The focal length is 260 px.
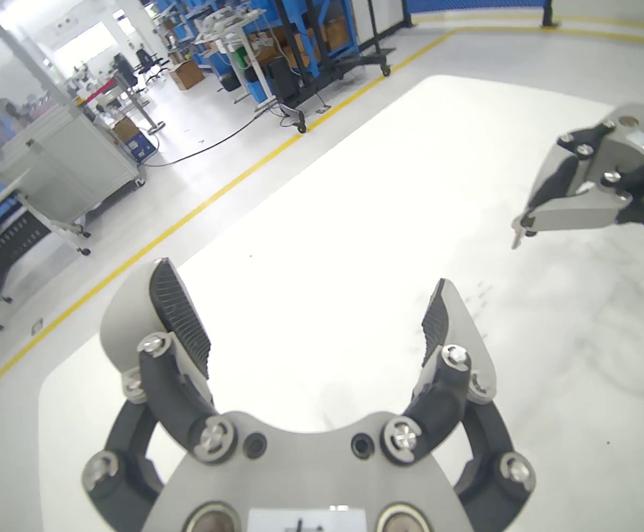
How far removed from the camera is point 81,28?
4467 mm

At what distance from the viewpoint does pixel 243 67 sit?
3074mm

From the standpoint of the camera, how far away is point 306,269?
0.357 m

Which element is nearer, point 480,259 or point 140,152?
point 480,259

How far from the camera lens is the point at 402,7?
276.2 cm

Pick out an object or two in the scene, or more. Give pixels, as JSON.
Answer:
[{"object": "thin metal key", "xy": [516, 241]}]

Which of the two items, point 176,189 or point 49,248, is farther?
point 49,248

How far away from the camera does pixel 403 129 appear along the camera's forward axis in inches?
18.93

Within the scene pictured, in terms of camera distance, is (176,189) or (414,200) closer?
(414,200)

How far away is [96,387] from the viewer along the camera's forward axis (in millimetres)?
340

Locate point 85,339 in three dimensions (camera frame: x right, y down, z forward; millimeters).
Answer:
(-1548, 481, 1532)

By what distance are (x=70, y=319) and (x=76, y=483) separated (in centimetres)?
211.7

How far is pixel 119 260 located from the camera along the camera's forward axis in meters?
1.954

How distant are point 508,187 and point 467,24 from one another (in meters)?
3.369

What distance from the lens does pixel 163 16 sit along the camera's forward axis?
17.074 ft

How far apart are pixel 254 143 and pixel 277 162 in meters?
0.571

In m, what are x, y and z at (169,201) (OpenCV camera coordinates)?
(-1.405, -0.590, 2.271)

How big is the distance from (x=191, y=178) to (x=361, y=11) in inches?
96.17
